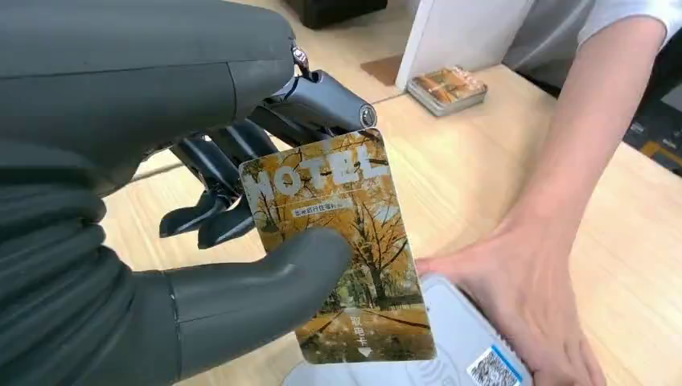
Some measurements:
sensor-to-surface at 215,255 distance	23.3cm.
depth reading for the surface at 412,216	28.4cm.
the surface at 538,231 depth estimate	23.9cm.
the surface at 560,213 camera range	24.6cm.
est. distance the surface at 538,231 to the surface at 560,213	2.4cm.
